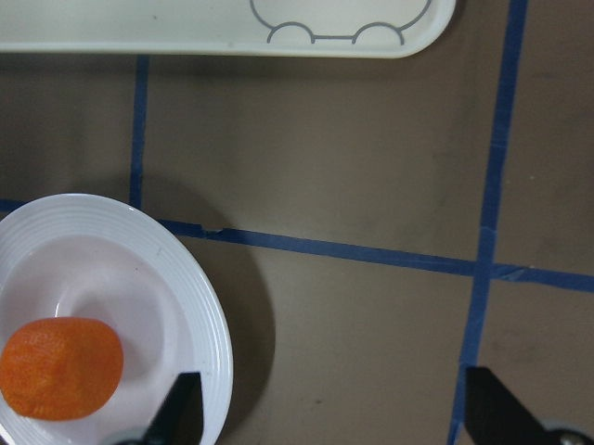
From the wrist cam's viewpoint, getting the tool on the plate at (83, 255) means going up.
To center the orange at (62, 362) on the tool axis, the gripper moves 16.7 cm left and 4.4 cm down.
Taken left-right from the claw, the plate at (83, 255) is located 16.7 cm left.
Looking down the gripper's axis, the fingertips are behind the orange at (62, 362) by 11.7 cm.
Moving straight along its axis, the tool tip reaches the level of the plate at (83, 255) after 15.2 cm.
